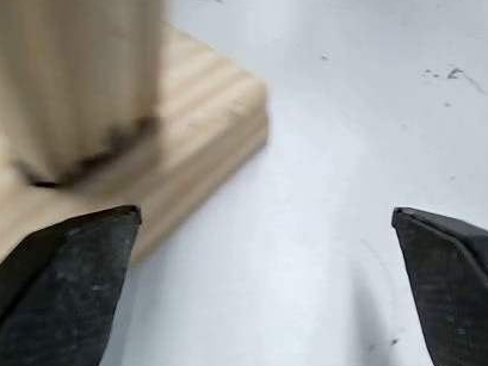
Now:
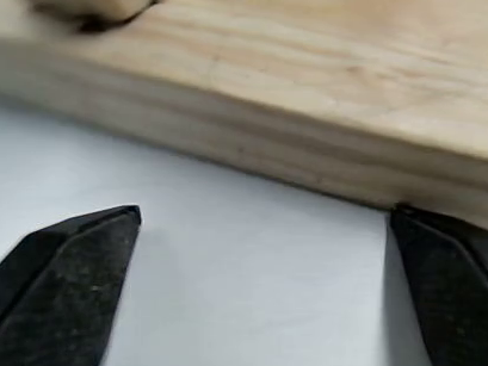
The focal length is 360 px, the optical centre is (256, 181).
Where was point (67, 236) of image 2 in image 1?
on the gripper
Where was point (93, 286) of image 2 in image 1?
on the gripper
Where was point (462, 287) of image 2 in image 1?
on the gripper
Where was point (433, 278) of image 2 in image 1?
on the gripper
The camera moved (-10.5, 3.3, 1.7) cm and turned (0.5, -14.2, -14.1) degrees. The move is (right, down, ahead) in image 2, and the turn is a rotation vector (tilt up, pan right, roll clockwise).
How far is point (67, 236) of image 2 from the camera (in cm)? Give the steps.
Same point in image 1: it moves with the camera, so can't triangulate
Estimated depth: about 6.7 cm
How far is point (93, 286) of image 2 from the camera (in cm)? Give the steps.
Same point in image 1: it moves with the camera, so can't triangulate
Estimated depth: about 7.3 cm
